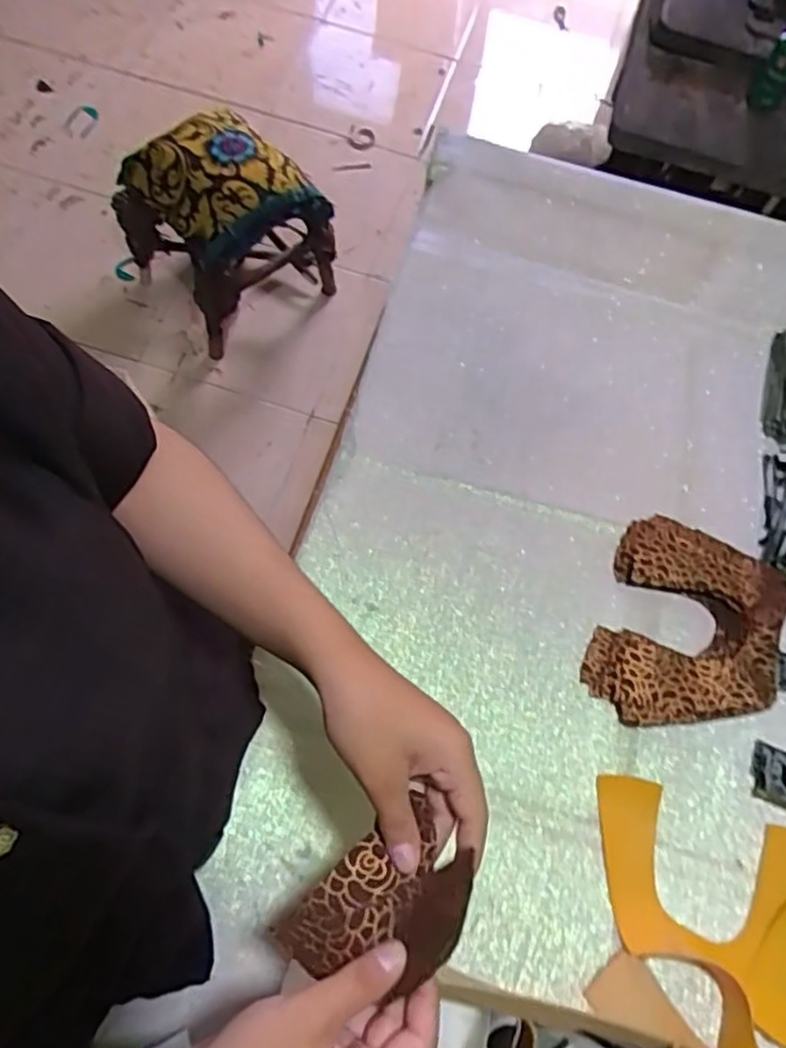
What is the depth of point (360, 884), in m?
0.33
